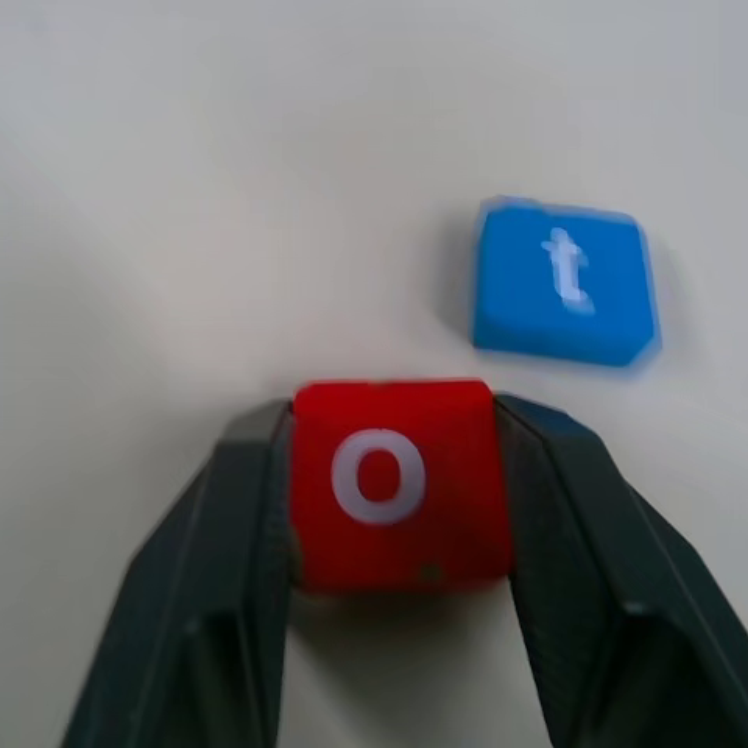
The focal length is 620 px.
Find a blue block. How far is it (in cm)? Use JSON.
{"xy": [563, 292], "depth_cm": 11.1}
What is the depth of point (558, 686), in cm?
6.9
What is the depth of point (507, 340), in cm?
11.4
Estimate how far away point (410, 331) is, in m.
0.12
